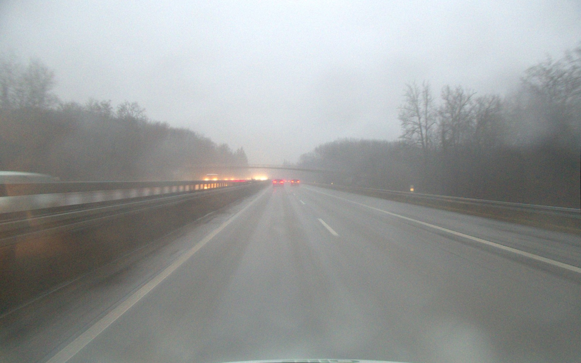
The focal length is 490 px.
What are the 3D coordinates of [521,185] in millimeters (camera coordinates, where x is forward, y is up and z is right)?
(46328, -598, 21487)

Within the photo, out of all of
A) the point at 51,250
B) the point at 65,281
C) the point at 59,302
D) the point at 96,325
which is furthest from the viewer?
the point at 51,250

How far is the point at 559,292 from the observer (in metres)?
6.85

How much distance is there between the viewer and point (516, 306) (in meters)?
5.97

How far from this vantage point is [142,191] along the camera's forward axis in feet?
47.6

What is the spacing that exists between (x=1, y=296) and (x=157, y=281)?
240 cm

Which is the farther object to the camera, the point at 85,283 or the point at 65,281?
the point at 85,283

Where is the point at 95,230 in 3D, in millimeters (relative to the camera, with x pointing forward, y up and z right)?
(8669, -882, -3538)

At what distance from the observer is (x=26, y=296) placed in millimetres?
5476

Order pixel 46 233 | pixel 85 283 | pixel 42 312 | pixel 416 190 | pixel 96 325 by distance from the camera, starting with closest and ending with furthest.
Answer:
pixel 96 325
pixel 42 312
pixel 85 283
pixel 46 233
pixel 416 190

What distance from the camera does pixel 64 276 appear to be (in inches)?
264

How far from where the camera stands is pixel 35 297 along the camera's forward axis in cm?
570

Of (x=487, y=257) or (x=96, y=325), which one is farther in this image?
(x=487, y=257)

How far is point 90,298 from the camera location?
19.9ft

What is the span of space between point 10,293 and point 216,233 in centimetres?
877

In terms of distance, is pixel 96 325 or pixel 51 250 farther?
pixel 51 250

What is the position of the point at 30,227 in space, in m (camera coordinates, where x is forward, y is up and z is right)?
(7.03, -0.66, -3.81)

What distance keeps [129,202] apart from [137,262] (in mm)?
4652

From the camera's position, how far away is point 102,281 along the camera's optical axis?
7453 mm

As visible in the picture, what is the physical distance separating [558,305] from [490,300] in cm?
83

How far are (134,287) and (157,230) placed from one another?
455 cm

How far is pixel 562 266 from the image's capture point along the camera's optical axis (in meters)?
9.09

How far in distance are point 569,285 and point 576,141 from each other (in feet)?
190
